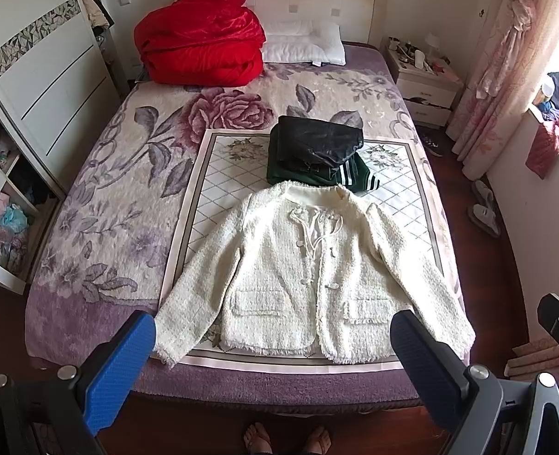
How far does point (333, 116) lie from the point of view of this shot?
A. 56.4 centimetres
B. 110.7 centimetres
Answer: B
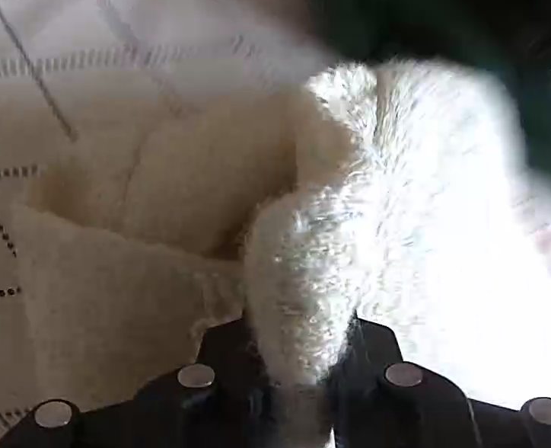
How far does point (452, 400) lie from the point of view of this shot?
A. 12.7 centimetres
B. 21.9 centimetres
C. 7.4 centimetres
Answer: C
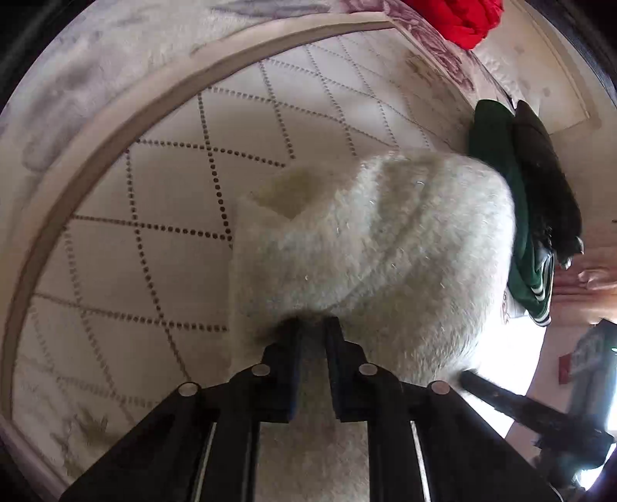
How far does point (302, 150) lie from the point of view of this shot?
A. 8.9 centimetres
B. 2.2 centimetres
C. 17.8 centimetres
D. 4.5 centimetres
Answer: C
